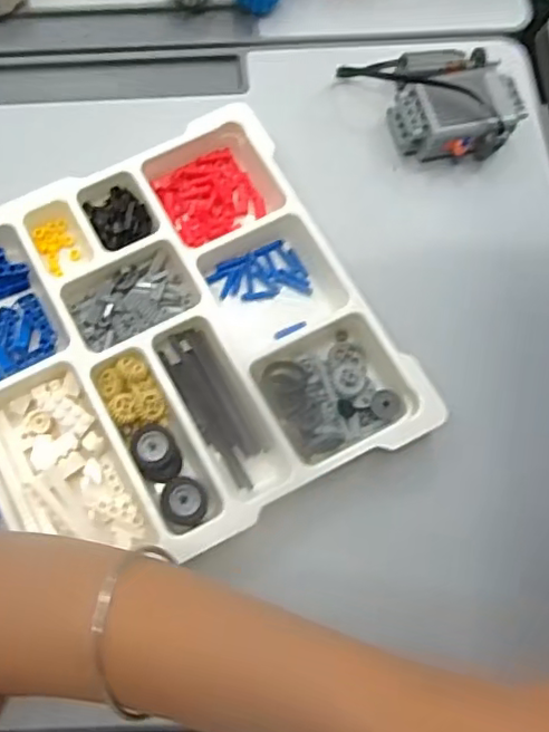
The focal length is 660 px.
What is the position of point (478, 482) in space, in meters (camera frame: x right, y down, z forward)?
(0.125, 0.078, 0.479)

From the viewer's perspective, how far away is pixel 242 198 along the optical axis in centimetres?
49.6

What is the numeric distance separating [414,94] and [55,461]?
0.370 meters

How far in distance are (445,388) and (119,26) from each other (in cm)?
39.5

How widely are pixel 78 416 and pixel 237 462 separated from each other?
10.8 cm

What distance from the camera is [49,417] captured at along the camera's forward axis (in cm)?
41.1

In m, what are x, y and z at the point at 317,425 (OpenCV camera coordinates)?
(0.022, 0.040, 0.456)

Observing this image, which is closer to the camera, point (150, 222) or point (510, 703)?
point (510, 703)

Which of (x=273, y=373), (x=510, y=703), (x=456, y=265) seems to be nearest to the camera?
(x=510, y=703)

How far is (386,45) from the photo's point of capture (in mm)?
560

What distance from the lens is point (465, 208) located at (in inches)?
21.00

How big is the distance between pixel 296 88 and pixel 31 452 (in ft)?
1.144

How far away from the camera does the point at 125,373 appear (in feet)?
1.390

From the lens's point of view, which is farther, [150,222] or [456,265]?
[456,265]

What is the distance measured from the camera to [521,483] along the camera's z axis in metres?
0.480

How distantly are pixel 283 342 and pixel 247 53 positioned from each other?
0.249 meters

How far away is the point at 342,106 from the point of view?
21.31 inches

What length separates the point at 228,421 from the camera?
446 millimetres

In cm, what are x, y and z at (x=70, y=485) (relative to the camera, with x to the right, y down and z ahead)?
(-13.2, 7.8, 40.4)

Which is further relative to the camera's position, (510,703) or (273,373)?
(273,373)

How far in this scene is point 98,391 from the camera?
41.9cm

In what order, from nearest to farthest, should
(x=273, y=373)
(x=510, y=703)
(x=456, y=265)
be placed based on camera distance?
(x=510, y=703)
(x=273, y=373)
(x=456, y=265)

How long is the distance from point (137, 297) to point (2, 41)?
26.1 cm
